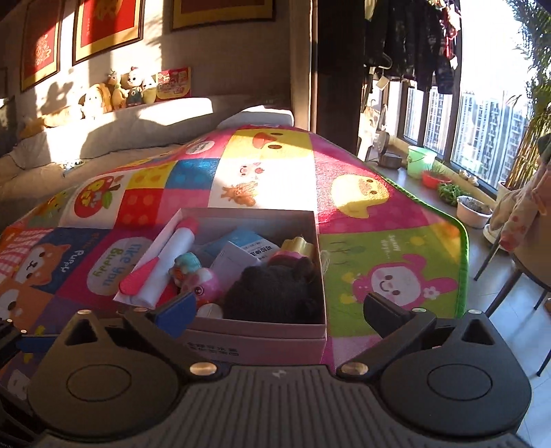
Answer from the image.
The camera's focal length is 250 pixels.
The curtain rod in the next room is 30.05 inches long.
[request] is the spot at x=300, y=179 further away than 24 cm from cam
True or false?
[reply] true
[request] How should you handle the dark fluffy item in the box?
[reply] Grip it gently around its soft middle.
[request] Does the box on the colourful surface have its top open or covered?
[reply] The box is open at the top, so its contents are visible.
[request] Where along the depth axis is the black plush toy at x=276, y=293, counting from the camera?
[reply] Roughly 21.9 cm.
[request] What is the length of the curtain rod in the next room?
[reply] 30.05 inches
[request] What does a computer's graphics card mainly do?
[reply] It renders the images that are shown on the screen.
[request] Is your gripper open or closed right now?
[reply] My gripper is open, with a wide gap between the two jaws.
